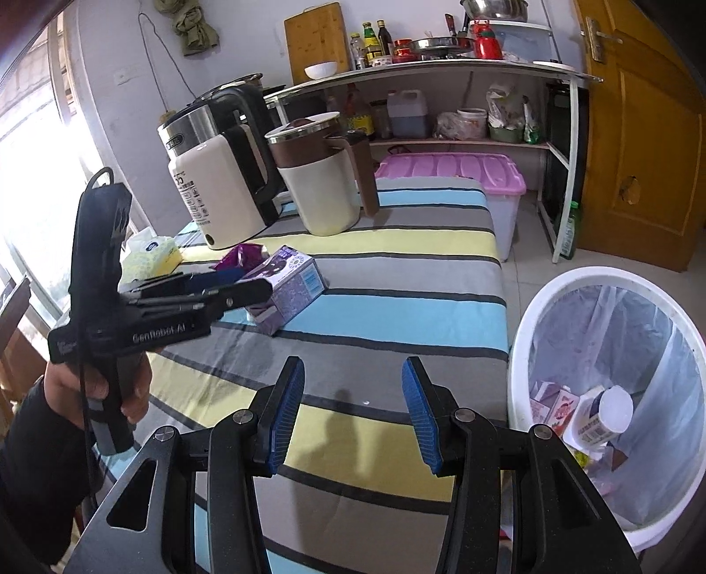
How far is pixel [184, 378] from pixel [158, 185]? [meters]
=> 1.352
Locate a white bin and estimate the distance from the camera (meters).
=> [521, 353], 0.152 m
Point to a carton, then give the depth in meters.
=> [286, 287], 0.221 m
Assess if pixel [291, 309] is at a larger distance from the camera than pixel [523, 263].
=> no
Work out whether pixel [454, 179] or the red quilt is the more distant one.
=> not in frame
